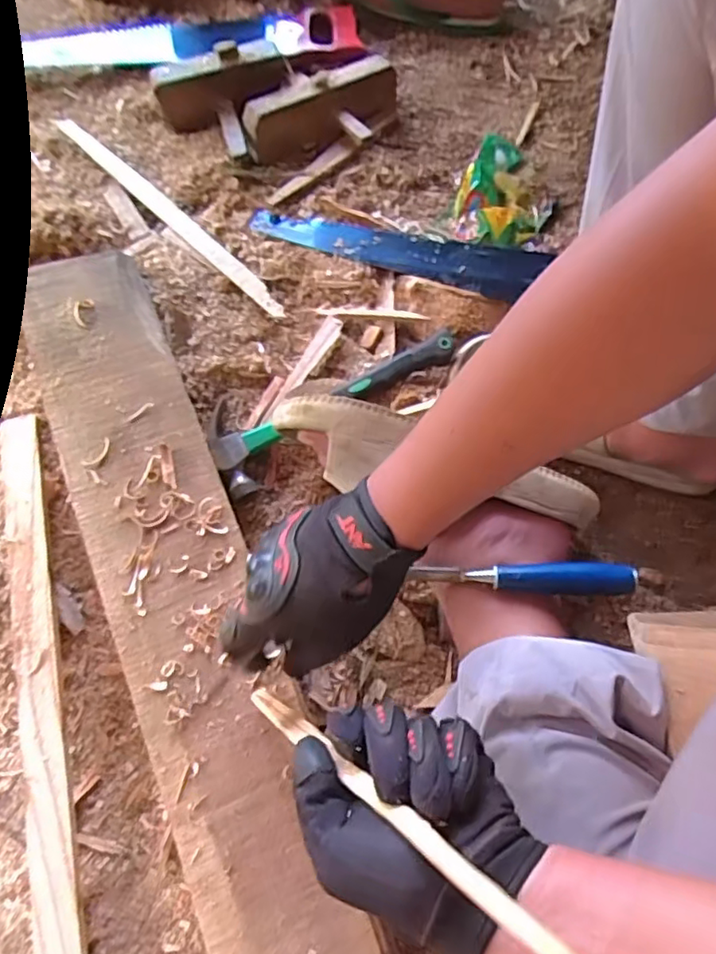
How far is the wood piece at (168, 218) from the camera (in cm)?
67.0
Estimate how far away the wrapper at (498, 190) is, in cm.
70.1
